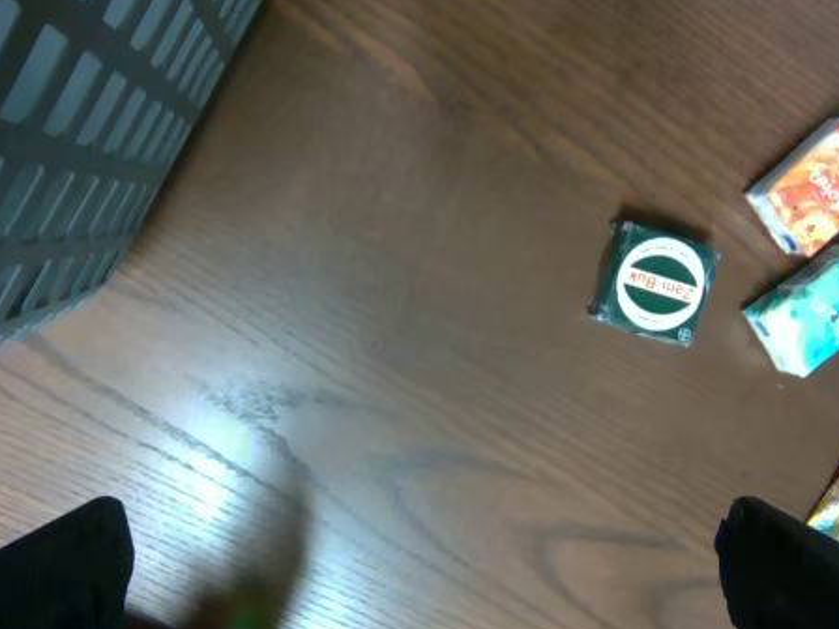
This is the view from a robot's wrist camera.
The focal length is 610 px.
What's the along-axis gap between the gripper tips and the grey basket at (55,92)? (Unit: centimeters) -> ~10.9 cm
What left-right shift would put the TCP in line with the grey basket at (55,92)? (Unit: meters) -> Left by 0.102 m
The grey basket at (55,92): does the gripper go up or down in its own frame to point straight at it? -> Up
